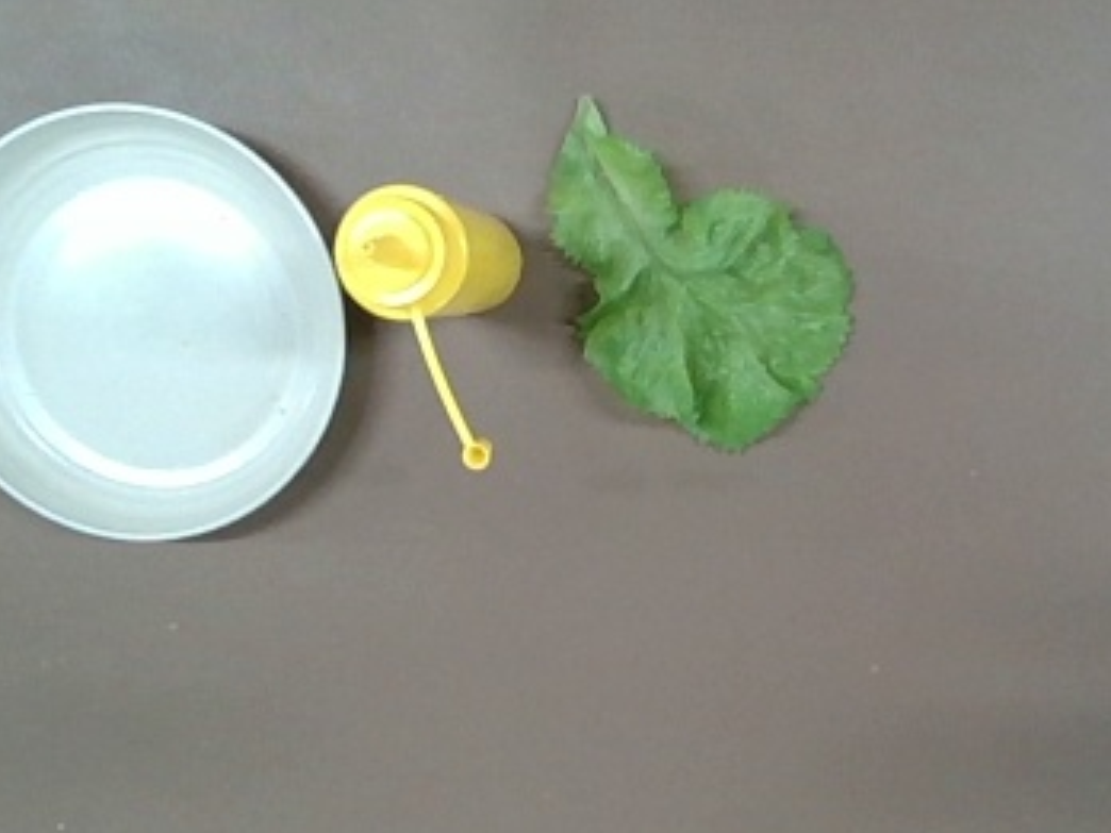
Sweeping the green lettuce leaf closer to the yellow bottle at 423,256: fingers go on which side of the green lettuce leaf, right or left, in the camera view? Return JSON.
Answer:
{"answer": "right"}
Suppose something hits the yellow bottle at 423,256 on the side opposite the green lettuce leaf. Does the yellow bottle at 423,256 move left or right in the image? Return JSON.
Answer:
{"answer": "right"}
